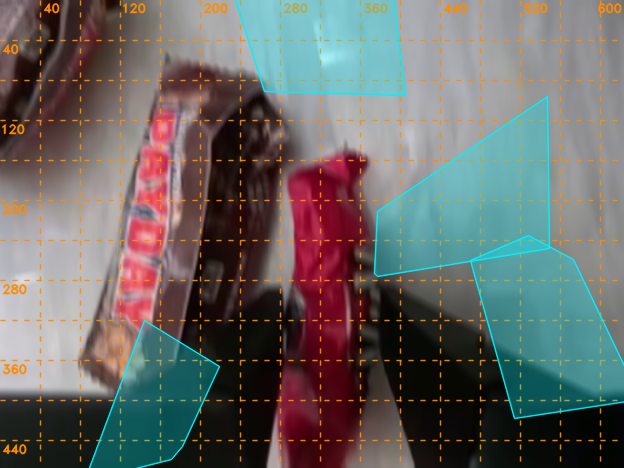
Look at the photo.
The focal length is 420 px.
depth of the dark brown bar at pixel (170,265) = 0.10 m
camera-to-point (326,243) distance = 0.09 m
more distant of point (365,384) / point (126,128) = point (126,128)
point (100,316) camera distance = 0.11 m
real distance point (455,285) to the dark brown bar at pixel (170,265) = 0.07 m
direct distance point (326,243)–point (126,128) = 0.08 m
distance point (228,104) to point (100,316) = 0.06 m
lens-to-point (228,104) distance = 0.10 m
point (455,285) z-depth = 0.11 m
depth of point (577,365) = 0.10 m
